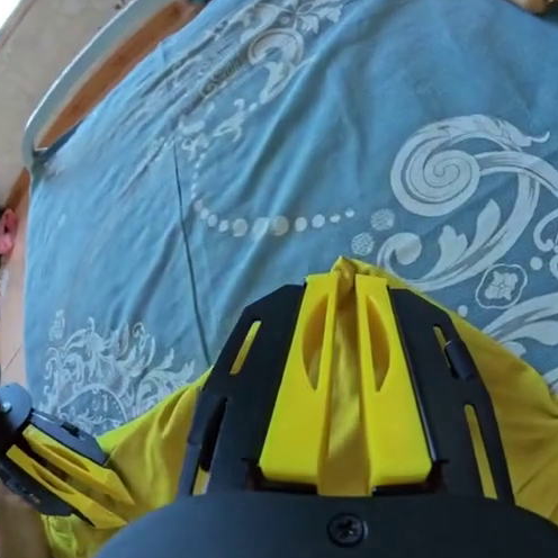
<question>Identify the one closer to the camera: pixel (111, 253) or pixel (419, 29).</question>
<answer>pixel (419, 29)</answer>
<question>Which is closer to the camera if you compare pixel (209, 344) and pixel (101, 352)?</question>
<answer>pixel (209, 344)</answer>
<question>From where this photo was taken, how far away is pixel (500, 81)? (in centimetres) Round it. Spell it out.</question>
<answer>twenty-three centimetres</answer>
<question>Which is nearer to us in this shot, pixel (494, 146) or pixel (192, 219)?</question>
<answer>pixel (494, 146)</answer>
